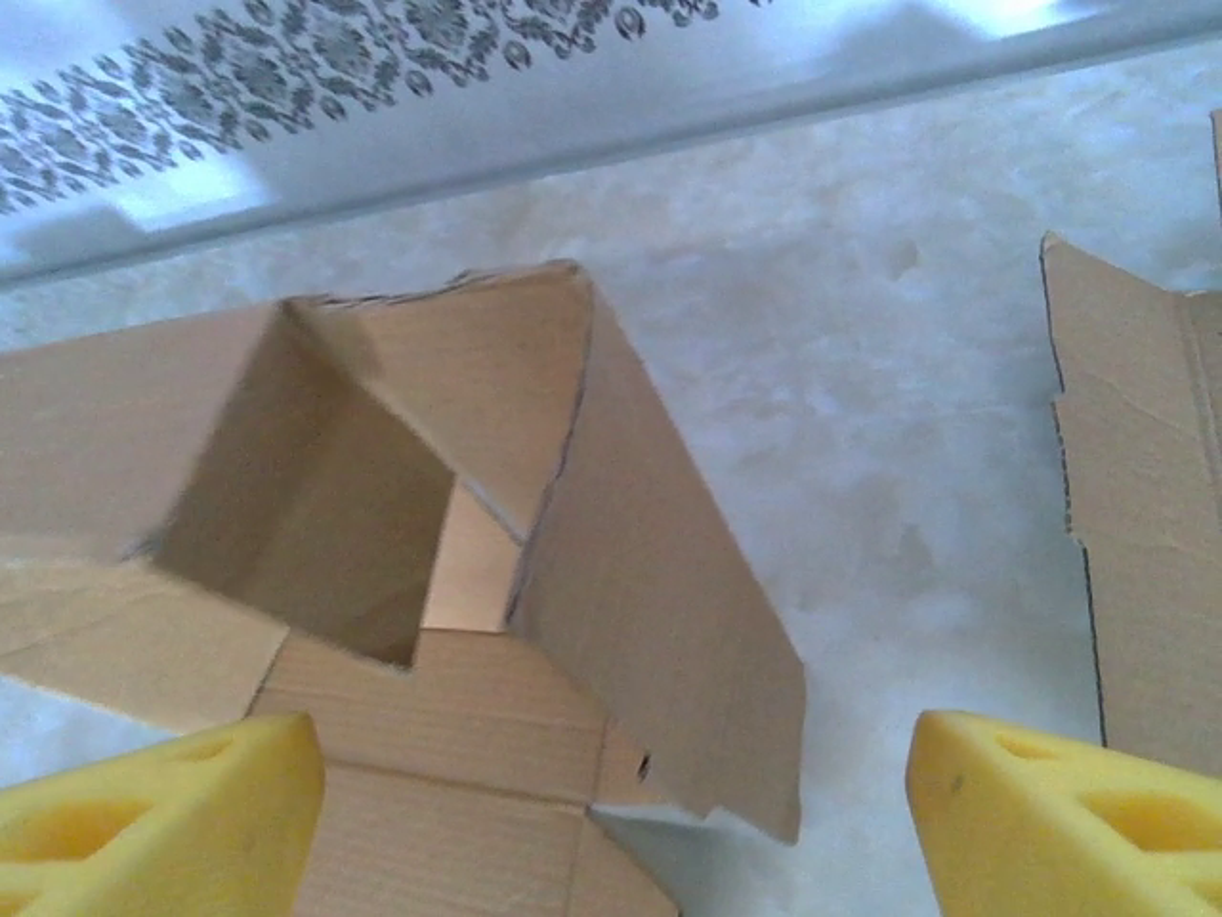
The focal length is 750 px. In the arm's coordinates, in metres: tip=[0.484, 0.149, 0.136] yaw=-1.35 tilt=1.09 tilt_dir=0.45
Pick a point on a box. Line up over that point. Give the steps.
Box: pixel (270, 507)
Going straight down, the gripper lands at: (803, 858)
Offset right in the image ≈ -0.052 m
Offset up in the image ≈ 0.038 m
Image right, in the arm's axes = (cos(yaw), sin(yaw)) = (cos(-1.35), sin(-1.35)) = (0.219, -0.976)
Image up, in the arm's axes = (-sin(yaw), cos(yaw)) = (0.976, 0.219)
Move = offset right * image right + offset up * image up = -0.052 * (0.219, -0.976) + 0.038 * (0.976, 0.219) = (0.026, 0.059) m
New position = tip + move = (0.484, 0.149) + (0.026, 0.059) = (0.510, 0.208) m
Length of the move = sqrt(0.026^2 + 0.059^2) = 0.064 m
Lined up before the move (within 0.02 m)? 0.064 >= 0.02, so no
